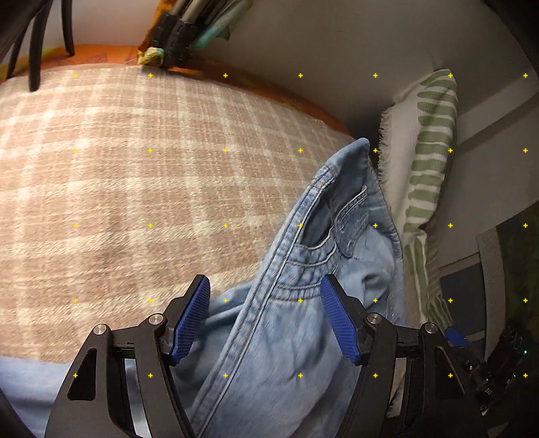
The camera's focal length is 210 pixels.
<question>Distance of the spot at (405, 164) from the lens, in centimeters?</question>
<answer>42.5</answer>
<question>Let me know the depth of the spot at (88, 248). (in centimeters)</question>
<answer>12.6</answer>
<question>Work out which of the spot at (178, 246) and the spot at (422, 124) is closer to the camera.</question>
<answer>spot at (178, 246)</answer>
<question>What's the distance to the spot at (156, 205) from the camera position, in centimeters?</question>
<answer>18.0</answer>
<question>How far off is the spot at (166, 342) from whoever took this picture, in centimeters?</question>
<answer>6.4</answer>
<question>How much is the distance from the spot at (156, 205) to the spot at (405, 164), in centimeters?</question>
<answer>53.5</answer>
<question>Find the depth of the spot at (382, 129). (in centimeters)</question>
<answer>44.5</answer>
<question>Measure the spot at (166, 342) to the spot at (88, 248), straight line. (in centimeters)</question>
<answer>12.6</answer>
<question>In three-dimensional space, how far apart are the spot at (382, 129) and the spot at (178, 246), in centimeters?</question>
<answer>53.8</answer>
